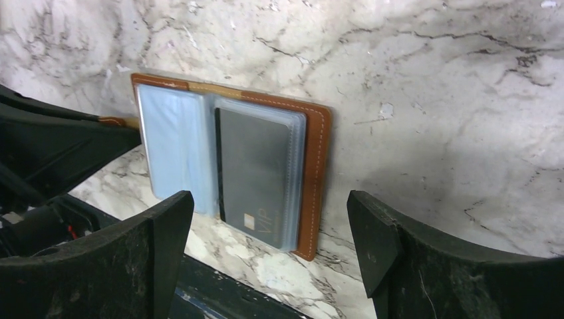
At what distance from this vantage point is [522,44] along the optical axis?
0.334 feet

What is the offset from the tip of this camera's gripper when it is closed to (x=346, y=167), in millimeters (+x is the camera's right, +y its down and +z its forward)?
(41, -15, 8)

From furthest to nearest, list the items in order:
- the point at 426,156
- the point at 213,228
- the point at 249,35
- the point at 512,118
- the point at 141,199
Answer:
the point at 141,199
the point at 213,228
the point at 249,35
the point at 426,156
the point at 512,118

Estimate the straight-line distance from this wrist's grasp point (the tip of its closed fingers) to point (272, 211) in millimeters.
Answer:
35

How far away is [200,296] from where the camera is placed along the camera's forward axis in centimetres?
30.4

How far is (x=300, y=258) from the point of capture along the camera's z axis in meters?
0.201

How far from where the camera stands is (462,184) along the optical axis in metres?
0.129

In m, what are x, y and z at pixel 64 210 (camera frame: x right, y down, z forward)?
(-0.318, 0.071, 0.412)

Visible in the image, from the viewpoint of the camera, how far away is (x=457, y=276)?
5.9 cm

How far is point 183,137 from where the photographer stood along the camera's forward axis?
0.647 feet

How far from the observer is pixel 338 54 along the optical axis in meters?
0.137

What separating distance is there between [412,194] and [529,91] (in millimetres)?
63

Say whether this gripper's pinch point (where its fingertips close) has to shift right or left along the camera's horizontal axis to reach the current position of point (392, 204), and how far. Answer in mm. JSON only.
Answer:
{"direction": "right", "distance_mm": 64}

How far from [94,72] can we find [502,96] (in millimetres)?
299

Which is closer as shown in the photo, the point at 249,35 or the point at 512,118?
the point at 512,118

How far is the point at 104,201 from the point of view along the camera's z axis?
348 millimetres

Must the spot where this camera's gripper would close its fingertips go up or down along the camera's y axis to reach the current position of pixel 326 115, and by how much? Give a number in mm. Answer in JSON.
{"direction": "up", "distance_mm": 42}

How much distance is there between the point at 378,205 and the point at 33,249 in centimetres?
47.7

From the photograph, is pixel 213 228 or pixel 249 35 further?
pixel 213 228

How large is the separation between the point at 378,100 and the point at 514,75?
5.1cm

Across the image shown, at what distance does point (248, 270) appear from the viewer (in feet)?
0.785

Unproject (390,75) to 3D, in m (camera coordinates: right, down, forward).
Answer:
(0.048, -0.039, 0.129)

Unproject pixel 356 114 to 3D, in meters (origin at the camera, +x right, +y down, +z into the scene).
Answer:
(0.036, -0.023, 0.144)

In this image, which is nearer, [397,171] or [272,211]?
[397,171]

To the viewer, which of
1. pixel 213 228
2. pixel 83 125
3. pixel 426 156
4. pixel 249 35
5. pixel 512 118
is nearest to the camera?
pixel 512 118

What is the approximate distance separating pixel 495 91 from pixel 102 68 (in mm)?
280

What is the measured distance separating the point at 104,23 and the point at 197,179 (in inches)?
5.68
